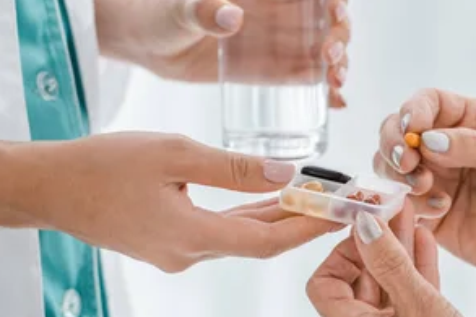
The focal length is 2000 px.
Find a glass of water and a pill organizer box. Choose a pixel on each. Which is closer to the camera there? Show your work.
Glass of water: at (275, 17), depth ≈ 106.0 cm
Pill organizer box: at (340, 195), depth ≈ 96.0 cm
Comparison: 96.0 < 106.0
Closer to the camera: pill organizer box
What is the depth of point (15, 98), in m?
1.03
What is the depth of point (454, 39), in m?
1.40
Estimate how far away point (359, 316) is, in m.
0.94
